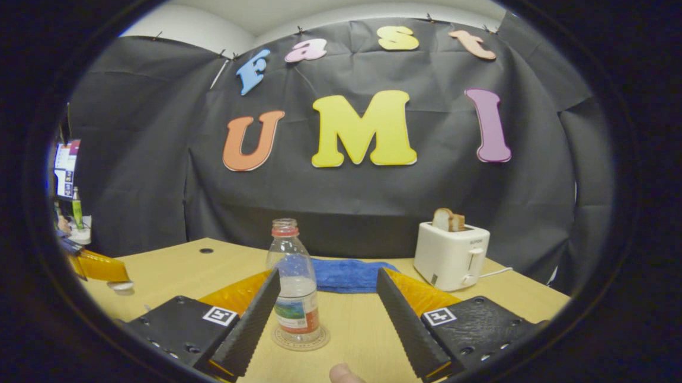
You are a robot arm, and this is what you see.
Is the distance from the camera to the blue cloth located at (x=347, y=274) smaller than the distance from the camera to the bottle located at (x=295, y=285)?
no
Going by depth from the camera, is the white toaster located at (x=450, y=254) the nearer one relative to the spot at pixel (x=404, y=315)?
no
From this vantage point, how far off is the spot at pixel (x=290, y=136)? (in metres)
0.725 metres
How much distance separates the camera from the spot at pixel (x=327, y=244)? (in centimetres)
66.0 centimetres
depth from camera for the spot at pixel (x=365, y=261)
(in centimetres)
61.0 centimetres
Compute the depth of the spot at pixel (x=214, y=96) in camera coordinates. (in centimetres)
98.2 centimetres
